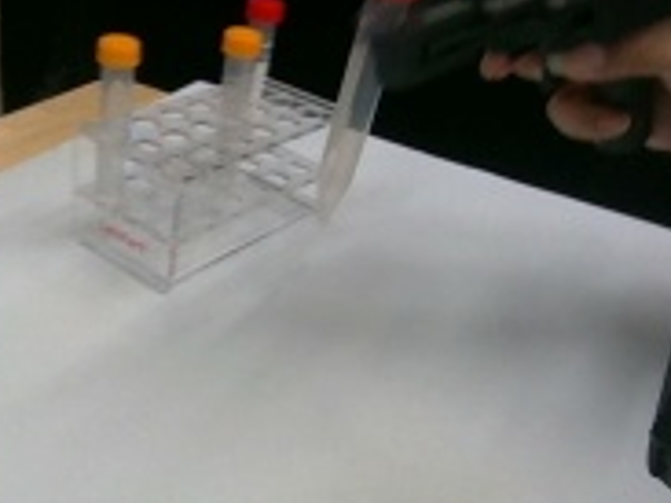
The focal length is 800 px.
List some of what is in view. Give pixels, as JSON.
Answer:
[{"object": "clear rack", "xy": [199, 181]}]

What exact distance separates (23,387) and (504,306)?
279 mm

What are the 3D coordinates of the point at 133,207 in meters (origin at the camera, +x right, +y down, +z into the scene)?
(-0.116, -0.025, 0.449)

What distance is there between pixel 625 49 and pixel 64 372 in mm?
274

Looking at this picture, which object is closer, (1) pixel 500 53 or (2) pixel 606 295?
(1) pixel 500 53

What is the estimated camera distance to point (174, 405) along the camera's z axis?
0.358m

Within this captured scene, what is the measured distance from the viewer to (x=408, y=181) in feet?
2.022

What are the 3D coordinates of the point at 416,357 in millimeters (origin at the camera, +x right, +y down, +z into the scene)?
(40, 56, 428)

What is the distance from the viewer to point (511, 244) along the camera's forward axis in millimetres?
560

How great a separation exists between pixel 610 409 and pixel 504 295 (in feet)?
0.327

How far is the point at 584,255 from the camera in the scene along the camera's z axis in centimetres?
56.6

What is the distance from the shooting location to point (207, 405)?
0.363 metres

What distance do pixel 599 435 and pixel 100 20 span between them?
1393mm

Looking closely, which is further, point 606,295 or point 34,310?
point 606,295

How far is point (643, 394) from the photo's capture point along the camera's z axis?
0.441 m

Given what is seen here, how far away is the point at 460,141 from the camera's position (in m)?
1.143

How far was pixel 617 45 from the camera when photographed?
0.332m

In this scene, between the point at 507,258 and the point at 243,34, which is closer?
the point at 243,34
